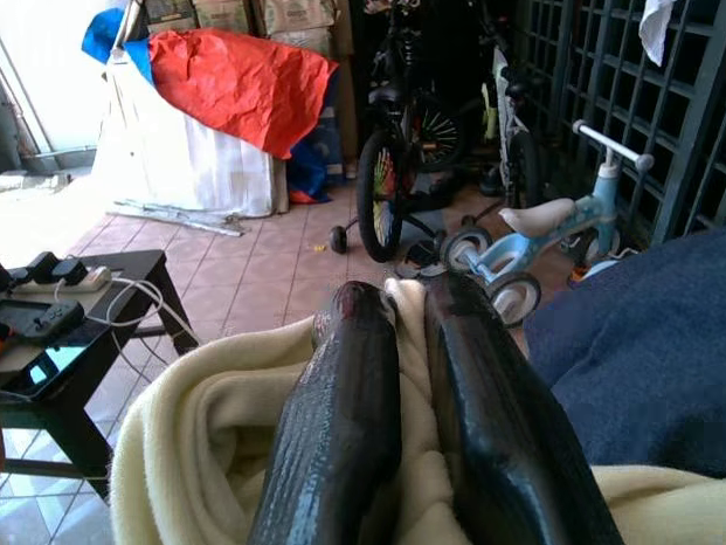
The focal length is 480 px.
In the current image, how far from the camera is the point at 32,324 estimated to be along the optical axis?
82.4 centimetres

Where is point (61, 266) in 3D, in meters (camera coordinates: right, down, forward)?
(-0.605, -0.013, 0.955)

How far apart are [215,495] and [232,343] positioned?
0.026m

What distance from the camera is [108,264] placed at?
101.1cm

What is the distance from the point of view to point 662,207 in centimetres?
125.7

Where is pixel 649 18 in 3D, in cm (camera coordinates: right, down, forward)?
(72.7, -64.5, 118.9)

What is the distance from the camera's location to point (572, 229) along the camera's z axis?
1.373 meters

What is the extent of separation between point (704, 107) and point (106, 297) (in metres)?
1.360

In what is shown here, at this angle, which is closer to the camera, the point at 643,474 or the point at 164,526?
the point at 164,526

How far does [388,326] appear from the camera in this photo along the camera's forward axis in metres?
0.079

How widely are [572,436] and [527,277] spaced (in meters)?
1.274

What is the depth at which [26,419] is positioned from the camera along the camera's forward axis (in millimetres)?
716

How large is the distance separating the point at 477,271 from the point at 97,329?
3.381 ft

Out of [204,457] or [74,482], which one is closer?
[204,457]

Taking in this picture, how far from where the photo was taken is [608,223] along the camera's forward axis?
1380 millimetres

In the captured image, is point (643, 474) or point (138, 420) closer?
point (138, 420)

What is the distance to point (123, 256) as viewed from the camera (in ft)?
3.386
